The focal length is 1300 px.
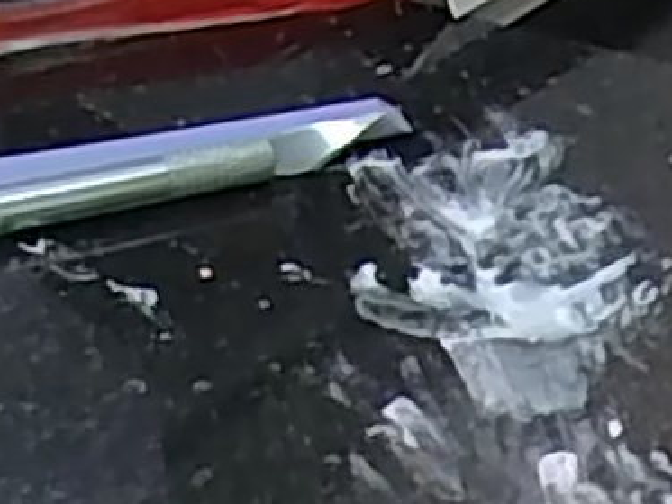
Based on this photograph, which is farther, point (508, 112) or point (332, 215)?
point (508, 112)

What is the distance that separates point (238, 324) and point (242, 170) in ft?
0.113

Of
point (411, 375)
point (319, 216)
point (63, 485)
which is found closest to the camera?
point (63, 485)

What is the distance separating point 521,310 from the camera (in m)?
0.207

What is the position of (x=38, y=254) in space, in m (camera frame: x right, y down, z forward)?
(-0.049, 0.000, 0.209)

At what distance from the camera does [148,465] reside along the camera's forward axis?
0.176 meters

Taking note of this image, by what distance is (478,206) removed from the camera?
227 millimetres

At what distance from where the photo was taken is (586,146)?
24.3cm

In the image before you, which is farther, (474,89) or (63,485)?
(474,89)

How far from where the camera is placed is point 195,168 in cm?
21.9

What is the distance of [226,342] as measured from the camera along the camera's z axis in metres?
0.196

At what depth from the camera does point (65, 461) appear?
17.6 cm

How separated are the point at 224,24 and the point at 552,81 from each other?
67 millimetres

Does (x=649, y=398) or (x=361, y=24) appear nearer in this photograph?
(x=649, y=398)

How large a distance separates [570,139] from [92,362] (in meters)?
0.102

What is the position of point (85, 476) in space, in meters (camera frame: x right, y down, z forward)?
(-0.034, 0.031, 0.174)

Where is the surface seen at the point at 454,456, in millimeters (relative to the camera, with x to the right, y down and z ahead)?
(16, 29, 183)

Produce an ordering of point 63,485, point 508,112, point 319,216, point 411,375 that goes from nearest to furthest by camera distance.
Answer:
point 63,485, point 411,375, point 319,216, point 508,112

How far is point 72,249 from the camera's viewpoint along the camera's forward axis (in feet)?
0.690

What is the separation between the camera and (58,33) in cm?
25.2

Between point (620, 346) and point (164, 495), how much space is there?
7.5 cm

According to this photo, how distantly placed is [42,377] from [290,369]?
0.037 metres
